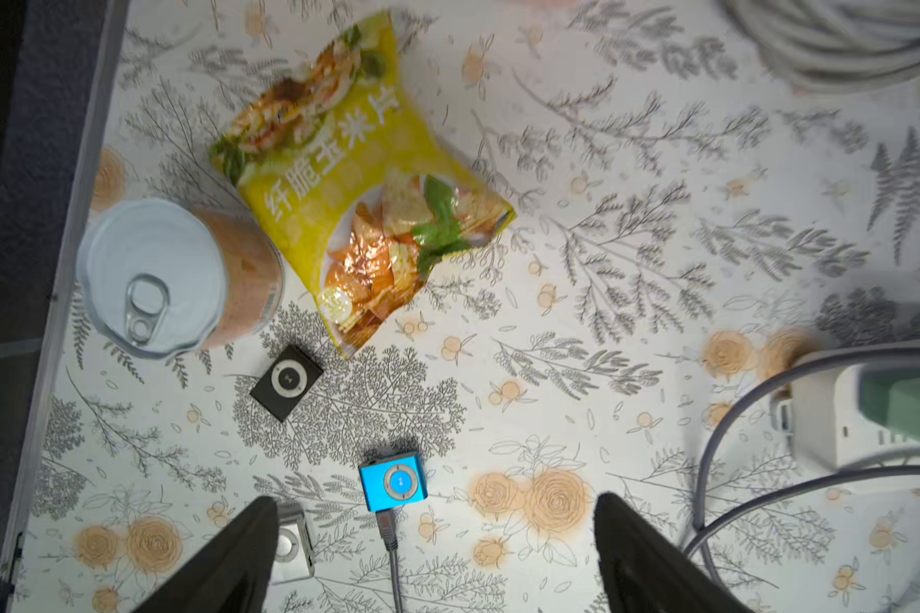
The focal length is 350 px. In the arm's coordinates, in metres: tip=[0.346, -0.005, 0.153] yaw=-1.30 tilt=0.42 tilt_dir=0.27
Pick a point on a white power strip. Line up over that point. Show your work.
White power strip: pixel (838, 440)
Spot straight below the gripper: (430, 380)
Offset right in the picture ≈ 0.233 m
Offset up in the picture ≈ -0.024 m
Picture right, in the arm's axes = (cos(yaw), sin(yaw)) = (cos(-1.30), sin(-1.30)) = (0.267, -0.964)
Picture up, in the arm's axes = (-sin(yaw), cos(yaw)) = (0.964, 0.267)
Move = offset right × picture right + offset up × picture up = 0.233 × (0.267, -0.964) + (-0.024) × (0.964, 0.267) = (0.039, -0.231) m
Target = tip + move = (0.346, -0.005) + (0.039, -0.231) = (0.385, -0.236) m
Length of the move = √(0.039² + (-0.231)²) = 0.234 m
Lined up to begin with (within 0.02 m)? 0.234 ≥ 0.02, so no
